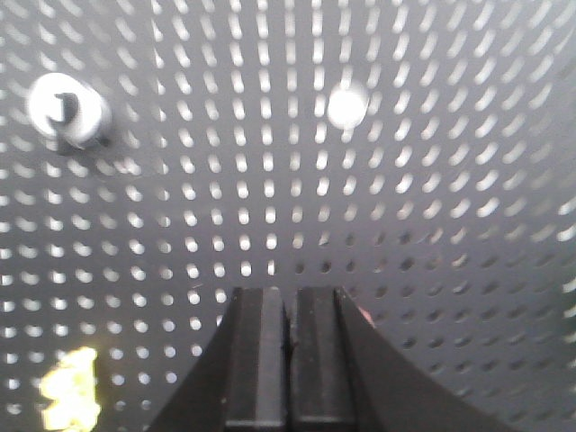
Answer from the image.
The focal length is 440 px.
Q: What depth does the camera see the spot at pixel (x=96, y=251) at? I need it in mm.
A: 266 mm
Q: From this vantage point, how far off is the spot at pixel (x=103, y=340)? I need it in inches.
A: 10.6 in
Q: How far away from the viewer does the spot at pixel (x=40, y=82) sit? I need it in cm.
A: 25.4 cm
